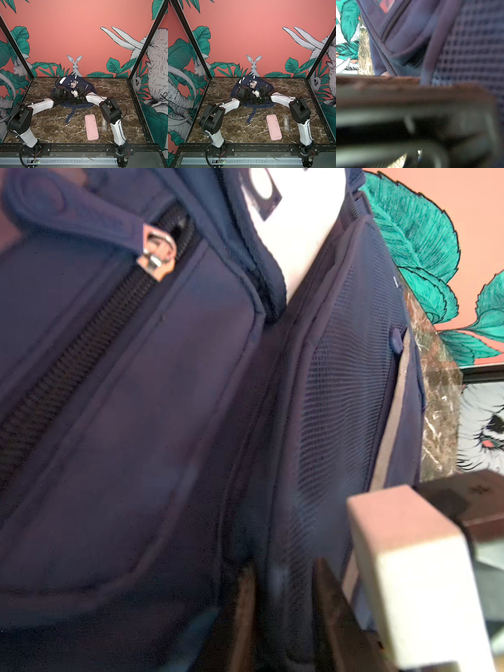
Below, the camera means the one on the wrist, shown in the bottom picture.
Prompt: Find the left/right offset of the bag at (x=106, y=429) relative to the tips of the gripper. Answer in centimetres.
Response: 4.5 centimetres to the left

